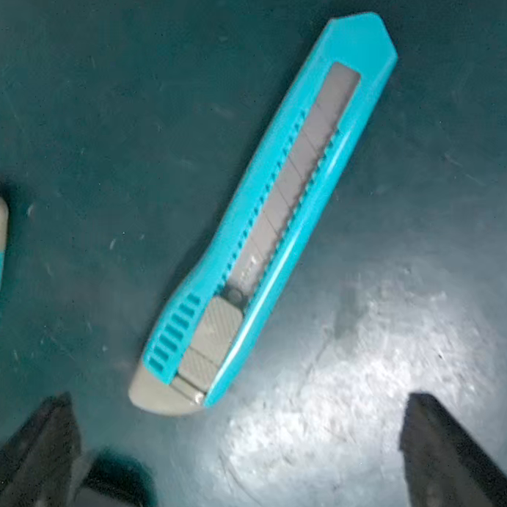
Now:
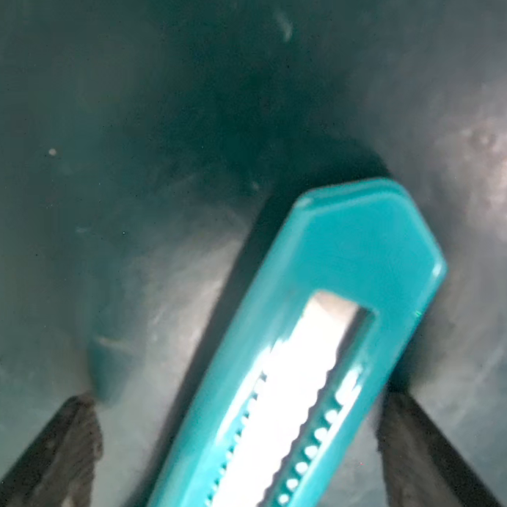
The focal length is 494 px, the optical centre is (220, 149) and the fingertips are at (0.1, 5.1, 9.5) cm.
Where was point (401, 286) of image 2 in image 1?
[375, 62]
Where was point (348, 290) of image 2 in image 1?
[350, 61]
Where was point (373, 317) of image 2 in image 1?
[361, 79]
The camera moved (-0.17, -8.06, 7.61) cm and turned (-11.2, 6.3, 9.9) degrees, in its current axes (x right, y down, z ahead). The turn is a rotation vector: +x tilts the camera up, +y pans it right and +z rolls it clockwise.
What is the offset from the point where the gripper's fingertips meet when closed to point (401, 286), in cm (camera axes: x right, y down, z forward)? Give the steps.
In image 1: (375, 62)
Lens distortion: small
With the camera's turn undone = (375, 62) rotated by (11.2, -6.3, -9.9) degrees = (298, -60)
Shift in y = -60 - 286 = -346 px
Pixels from centre = -60 - 149 = -209 px
Depth = (focal length * move down - pixels from centre * move ahead) / shift = (494 * (-8.06) - (-209) * 7.61) / (-346) = (-3981.64 - (-1590.49)) / (-346) = -2391.15 / (-346) = 6.9 cm
Right of the camera = (x - centre x) * depth / focal length = (401 - 220) * 6.9 / 494 = 2.5 cm
Down from the camera = (y - centre y) * depth / focal length = (286 - 149) * 6.9 / 494 = 1.9 cm
Offset = (right, down, depth) - fingertips = (2.5, 1.9, 6.9) - (0.1, 5.1, 9.5) = (2.4, -3.2, -2.6) cm
Would the fingertips close on that exact spot? no
